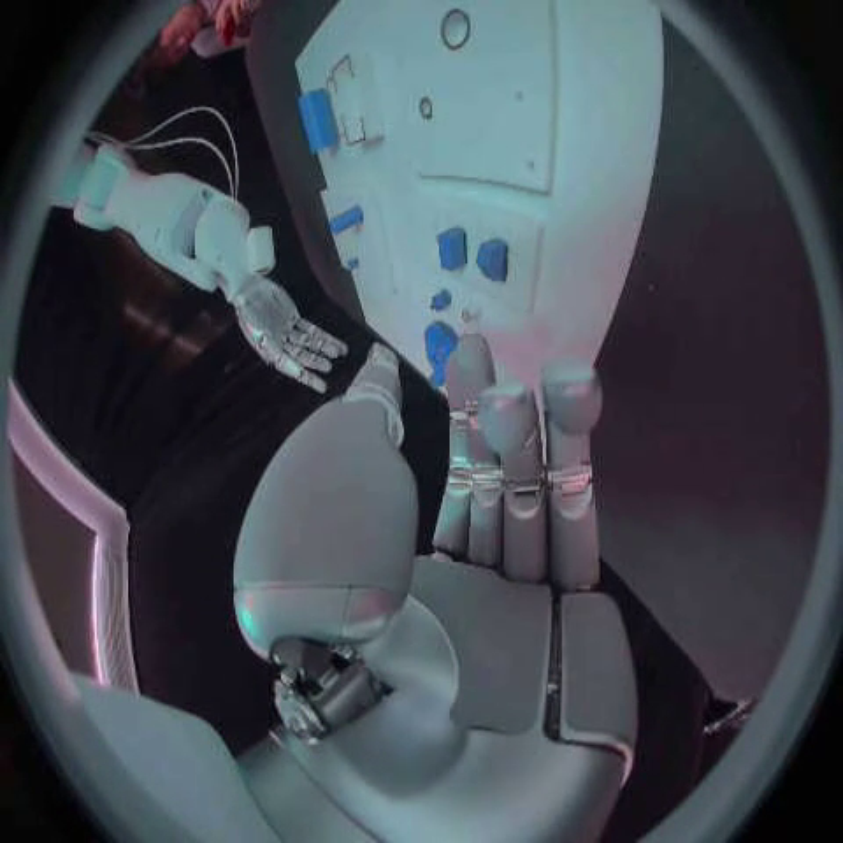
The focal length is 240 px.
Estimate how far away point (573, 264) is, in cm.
11.1
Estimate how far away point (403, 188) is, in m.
0.172
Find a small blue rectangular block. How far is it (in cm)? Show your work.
Pixel: (452, 244)
Edge pixels: (452, 229), (452, 269)
Size in the image = 269 - 229 = 40 px
Real size ≈ 2.4 cm
Depth = focal length × real size / size in the image = 240 × 2.4 / 40 = 14.4 cm
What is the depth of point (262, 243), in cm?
20.7
